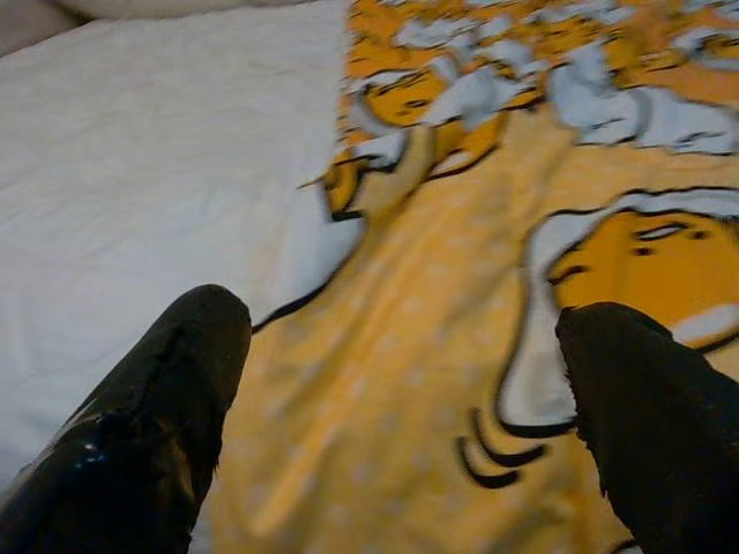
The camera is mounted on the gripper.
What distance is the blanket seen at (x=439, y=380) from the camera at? Estimated at 250 mm.
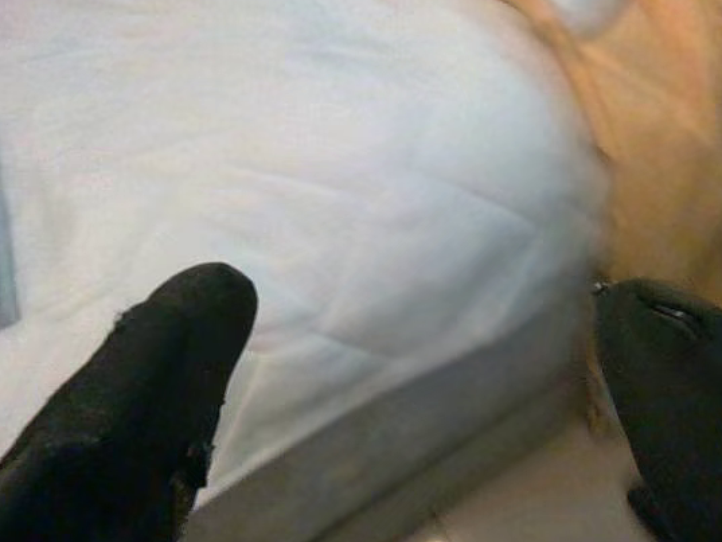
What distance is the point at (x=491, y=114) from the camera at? Estimated at 344 mm.
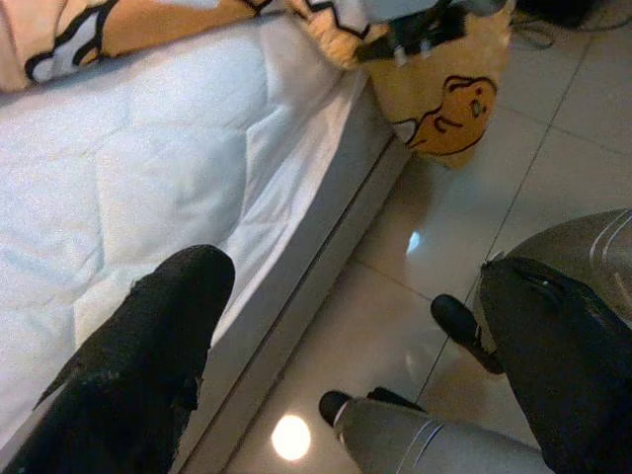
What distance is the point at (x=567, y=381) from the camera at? Estimated at 69 mm.
